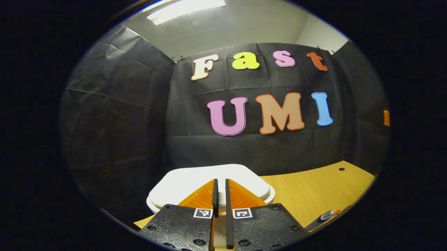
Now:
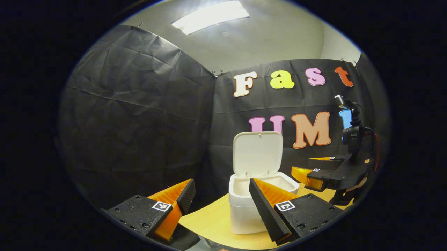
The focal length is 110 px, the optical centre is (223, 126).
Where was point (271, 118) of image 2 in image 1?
[232, 100]
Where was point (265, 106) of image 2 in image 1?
[225, 88]
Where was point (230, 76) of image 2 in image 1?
[190, 60]
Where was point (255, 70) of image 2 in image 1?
[217, 52]
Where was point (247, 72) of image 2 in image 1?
[208, 55]
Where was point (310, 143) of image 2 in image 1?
[281, 128]
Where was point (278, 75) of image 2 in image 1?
[242, 56]
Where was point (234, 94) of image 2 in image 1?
[192, 77]
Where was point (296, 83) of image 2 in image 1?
[261, 64]
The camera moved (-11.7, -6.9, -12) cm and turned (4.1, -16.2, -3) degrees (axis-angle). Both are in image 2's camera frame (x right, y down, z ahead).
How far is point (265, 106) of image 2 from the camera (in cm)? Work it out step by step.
In image 1: (225, 88)
Lens distortion: too large to triangulate
Estimated depth: about 91.5 cm
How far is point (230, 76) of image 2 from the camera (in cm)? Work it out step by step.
In image 1: (190, 60)
Lens distortion: too large to triangulate
Estimated depth: about 116.0 cm
